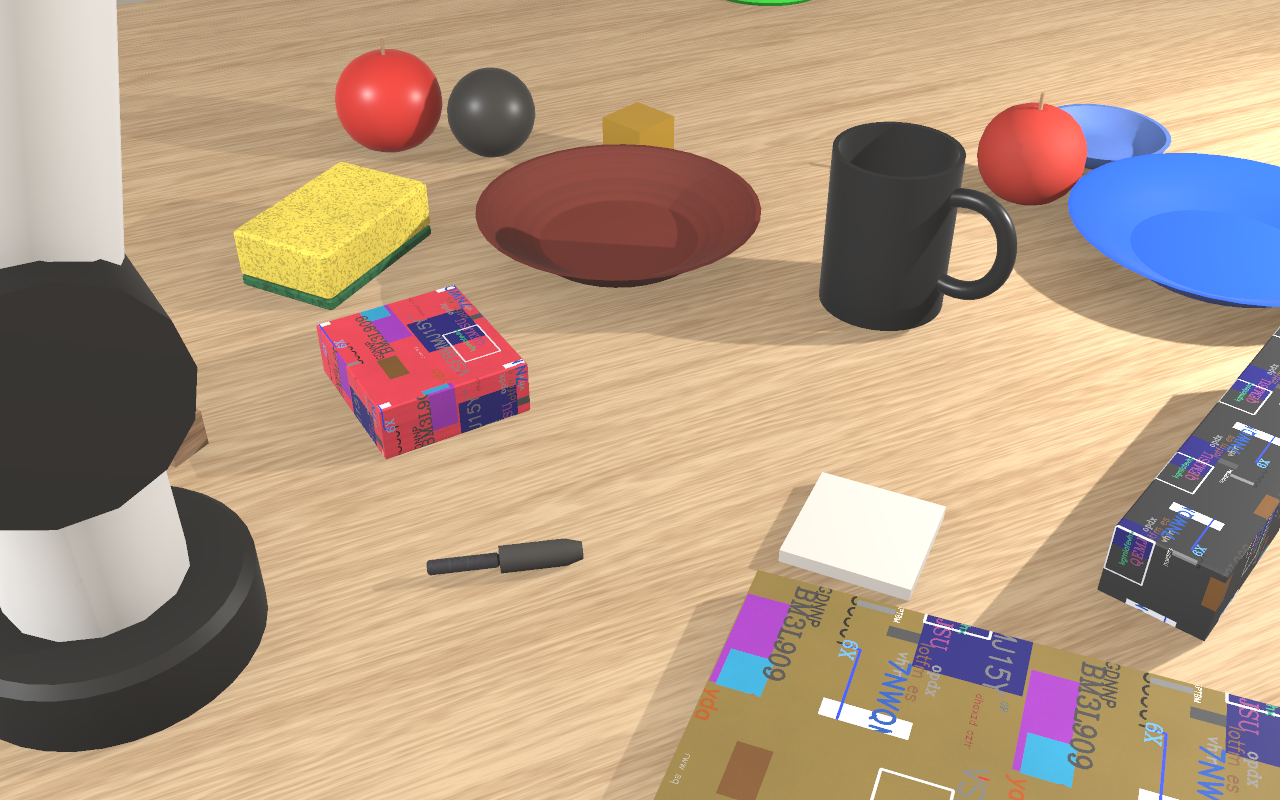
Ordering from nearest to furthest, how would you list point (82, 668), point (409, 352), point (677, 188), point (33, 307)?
point (33, 307) → point (82, 668) → point (409, 352) → point (677, 188)

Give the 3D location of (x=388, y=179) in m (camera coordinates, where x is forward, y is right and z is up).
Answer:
(0.764, -0.146, 0.128)

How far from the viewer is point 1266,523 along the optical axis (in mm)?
526

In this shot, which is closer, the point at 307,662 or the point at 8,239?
the point at 8,239

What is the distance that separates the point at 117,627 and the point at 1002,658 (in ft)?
1.071

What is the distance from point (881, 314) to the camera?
0.692 m

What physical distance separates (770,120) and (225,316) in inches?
15.76

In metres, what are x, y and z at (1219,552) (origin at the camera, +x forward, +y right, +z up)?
(0.508, 0.223, -0.059)

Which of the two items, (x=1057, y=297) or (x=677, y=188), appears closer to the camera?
(x=1057, y=297)

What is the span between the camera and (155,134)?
2.930ft

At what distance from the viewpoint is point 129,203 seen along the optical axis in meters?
0.814

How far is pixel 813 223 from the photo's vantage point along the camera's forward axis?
793 mm

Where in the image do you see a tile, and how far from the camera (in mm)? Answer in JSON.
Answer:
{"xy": [863, 535], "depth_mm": 560}

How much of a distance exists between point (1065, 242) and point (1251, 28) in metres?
0.416

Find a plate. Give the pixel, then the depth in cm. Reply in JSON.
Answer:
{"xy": [618, 213], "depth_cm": 79.4}

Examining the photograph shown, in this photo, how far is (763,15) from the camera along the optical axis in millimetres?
1073

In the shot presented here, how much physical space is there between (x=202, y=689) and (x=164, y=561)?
49 mm

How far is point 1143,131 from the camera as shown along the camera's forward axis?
869 mm

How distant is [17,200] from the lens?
381 mm
